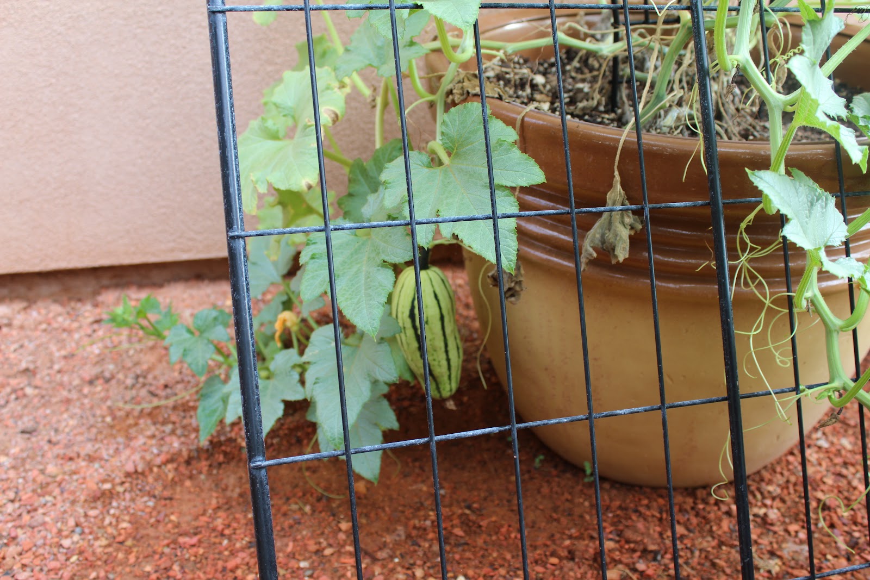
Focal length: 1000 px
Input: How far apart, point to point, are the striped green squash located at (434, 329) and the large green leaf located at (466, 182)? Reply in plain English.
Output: That's roughly 21.9 cm.
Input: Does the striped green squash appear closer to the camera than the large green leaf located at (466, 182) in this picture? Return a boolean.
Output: False
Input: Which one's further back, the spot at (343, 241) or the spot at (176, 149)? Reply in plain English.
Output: The farther one is the spot at (176, 149).
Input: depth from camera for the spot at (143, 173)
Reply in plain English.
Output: I'd say 126.7 cm.
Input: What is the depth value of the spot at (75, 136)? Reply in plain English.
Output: The camera is 123.5 cm from the spot at (75, 136).
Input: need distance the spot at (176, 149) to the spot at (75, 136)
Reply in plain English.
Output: That's roughly 12.2 cm.
